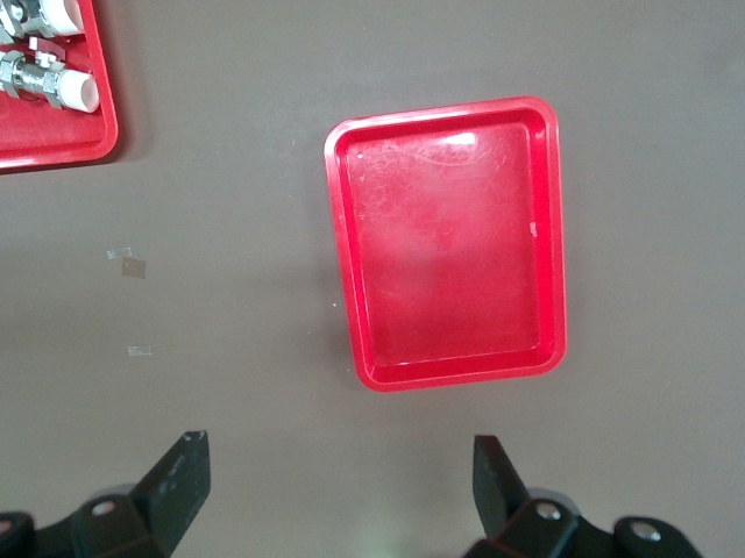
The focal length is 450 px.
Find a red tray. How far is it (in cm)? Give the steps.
Position in the image: (446, 194)
Opposite edges: (437, 108), (471, 382)
Size in pixels = sqrt((471 - 437)**2 + (382 - 108)**2) = 276 px
Physical size ~ 33.0 cm
Depth = focal length * physical size / size in pixels = 450 * 33.0 / 276 = 53.8 cm
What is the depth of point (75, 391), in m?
0.607
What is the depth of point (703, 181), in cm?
53.7
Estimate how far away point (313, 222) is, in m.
0.554
